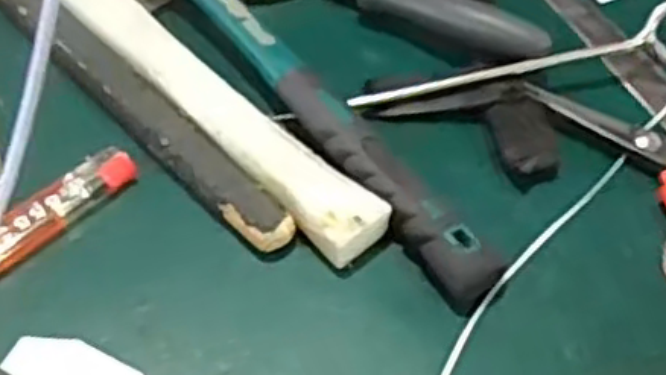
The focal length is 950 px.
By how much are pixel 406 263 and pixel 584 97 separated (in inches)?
5.37

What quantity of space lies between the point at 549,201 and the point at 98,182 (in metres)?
0.214

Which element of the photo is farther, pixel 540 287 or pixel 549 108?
pixel 549 108

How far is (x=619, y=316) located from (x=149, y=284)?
204mm

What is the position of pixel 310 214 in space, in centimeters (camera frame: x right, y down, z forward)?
(-1.0, 1.2, 42.8)

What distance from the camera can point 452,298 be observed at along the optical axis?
424mm

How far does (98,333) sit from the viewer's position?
407 mm

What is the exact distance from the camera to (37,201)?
431 mm

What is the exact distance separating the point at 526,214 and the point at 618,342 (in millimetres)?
71

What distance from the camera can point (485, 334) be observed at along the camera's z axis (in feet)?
1.377

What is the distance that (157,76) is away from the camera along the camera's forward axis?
0.477 metres

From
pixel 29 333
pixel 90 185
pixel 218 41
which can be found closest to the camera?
pixel 29 333

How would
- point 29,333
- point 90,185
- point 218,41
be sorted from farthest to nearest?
point 218,41, point 90,185, point 29,333

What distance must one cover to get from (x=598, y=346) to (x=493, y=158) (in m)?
0.103

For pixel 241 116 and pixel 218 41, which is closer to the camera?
pixel 241 116

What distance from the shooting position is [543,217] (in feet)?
1.510

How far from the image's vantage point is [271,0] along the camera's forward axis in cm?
54.4

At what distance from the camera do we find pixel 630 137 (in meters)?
0.476

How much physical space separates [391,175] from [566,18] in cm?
15.9

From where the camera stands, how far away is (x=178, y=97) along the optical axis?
0.471 m

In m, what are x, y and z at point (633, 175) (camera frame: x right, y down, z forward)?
(0.138, -0.006, 0.469)

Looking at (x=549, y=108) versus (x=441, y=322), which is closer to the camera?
(x=441, y=322)

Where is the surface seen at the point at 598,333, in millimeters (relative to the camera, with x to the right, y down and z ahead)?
(111, 62, 428)
